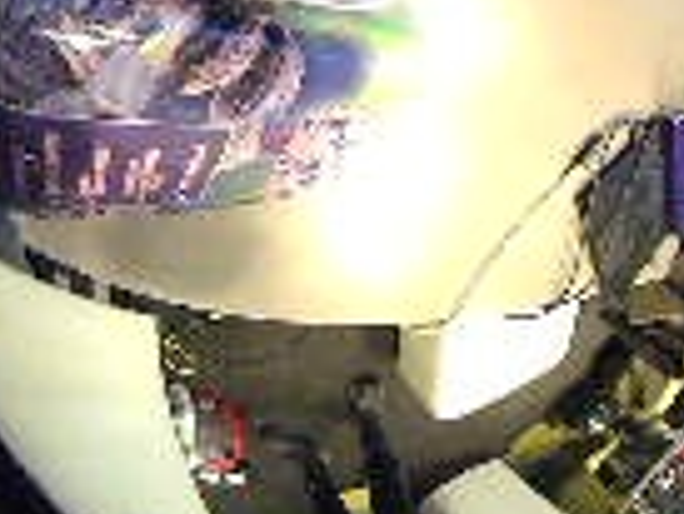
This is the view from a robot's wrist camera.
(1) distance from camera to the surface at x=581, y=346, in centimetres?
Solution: 224.1cm
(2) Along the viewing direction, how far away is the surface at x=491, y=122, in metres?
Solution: 0.389m
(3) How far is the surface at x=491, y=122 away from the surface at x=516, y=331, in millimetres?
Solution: 981mm
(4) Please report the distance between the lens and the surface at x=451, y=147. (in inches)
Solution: 15.4in
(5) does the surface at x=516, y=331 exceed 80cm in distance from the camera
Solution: yes
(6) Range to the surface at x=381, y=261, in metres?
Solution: 0.441m
